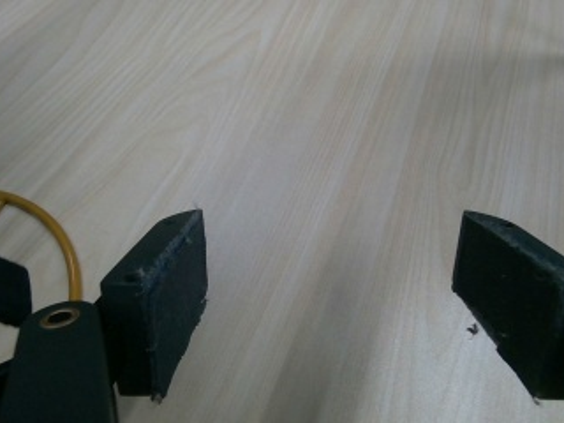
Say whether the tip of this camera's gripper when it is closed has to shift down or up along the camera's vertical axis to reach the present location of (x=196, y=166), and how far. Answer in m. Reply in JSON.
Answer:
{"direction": "up", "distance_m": 0.034}

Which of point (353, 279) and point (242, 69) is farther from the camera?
point (242, 69)

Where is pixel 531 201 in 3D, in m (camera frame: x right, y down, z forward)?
(0.142, -0.006, 0.210)

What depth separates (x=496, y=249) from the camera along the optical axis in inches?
3.28

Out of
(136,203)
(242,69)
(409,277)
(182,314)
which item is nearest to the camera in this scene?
(182,314)

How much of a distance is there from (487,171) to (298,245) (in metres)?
0.123

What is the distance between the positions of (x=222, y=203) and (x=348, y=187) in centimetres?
7.1

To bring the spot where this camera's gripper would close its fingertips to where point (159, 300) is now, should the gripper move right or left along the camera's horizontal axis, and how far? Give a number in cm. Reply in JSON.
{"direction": "left", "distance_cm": 3.7}

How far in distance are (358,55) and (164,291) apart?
0.253m

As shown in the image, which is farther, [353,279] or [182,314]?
[353,279]

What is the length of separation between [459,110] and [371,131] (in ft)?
0.212

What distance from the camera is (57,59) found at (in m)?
0.277

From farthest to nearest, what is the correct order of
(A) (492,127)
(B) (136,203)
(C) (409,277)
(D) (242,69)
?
(D) (242,69) > (A) (492,127) > (B) (136,203) > (C) (409,277)

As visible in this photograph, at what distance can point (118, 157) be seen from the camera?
0.752ft

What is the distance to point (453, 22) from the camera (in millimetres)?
300

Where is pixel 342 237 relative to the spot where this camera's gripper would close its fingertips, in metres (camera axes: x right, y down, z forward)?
(0.018, 0.006, 0.087)

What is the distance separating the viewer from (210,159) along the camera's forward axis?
22.8 cm

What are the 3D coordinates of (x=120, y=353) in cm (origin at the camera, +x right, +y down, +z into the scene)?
(-3.0, 2.6, 7.2)

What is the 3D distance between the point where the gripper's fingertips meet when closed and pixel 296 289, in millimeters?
79

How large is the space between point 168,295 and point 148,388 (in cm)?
1.8

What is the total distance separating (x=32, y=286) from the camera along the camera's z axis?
0.188 meters

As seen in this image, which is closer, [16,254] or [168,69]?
[16,254]

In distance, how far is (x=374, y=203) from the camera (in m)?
0.211

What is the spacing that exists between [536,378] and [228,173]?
179 millimetres

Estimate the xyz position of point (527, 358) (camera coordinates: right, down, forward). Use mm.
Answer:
(50, 30, 74)

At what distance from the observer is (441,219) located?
20.5cm

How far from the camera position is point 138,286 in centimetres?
6.8
